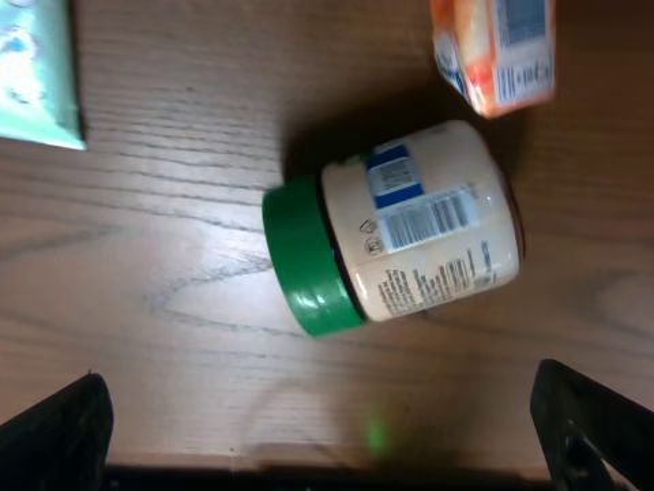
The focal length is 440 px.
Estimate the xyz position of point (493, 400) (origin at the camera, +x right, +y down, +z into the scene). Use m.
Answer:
(0.109, 0.102, 0.294)

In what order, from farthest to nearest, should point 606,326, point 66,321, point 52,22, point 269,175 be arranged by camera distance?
point 606,326 > point 66,321 > point 269,175 > point 52,22

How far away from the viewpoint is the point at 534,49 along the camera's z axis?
5.10 inches

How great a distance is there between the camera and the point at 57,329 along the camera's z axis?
243 mm

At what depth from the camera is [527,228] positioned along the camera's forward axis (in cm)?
22.4

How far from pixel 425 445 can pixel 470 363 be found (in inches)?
3.30

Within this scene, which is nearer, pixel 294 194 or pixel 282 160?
pixel 294 194

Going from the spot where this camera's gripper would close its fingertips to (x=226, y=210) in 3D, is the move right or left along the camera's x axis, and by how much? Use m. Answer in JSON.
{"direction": "left", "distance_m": 0.044}

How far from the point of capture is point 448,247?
14.3 cm

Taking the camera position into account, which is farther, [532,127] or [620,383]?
[620,383]

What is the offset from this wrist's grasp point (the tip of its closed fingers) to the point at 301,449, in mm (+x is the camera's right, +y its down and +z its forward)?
(-15, 110, 217)

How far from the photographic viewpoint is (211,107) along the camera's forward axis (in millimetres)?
184

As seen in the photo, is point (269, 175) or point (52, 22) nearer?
point (52, 22)

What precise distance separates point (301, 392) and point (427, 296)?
0.516ft

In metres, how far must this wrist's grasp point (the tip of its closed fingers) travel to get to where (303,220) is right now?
0.070

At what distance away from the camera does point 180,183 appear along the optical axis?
0.659 feet

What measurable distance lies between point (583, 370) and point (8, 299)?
341mm

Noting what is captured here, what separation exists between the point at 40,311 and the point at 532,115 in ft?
0.874

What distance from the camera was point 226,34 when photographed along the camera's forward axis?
169mm

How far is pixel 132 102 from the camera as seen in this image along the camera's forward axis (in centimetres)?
18.1

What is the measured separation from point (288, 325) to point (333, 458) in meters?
0.133

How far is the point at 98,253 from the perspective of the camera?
218 mm

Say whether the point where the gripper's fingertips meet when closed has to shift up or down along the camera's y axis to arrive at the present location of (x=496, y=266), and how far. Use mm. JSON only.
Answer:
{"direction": "up", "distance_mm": 27}

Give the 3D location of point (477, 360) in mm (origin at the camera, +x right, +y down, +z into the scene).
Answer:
(92, 70, 273)

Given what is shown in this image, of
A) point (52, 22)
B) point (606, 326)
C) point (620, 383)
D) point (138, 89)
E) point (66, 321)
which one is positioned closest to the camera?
point (52, 22)

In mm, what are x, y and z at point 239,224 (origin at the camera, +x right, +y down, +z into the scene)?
(-43, -10, 214)

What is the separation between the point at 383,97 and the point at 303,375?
171 millimetres
